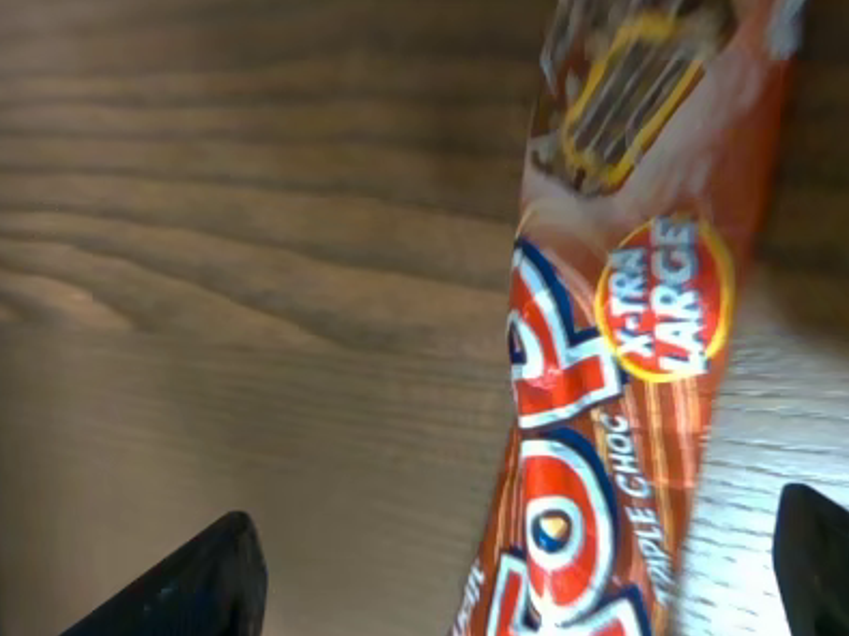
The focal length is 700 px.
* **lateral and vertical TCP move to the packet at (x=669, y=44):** right: 2.6 cm, up: 6.3 cm
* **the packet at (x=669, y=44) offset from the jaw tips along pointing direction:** 4.2 cm
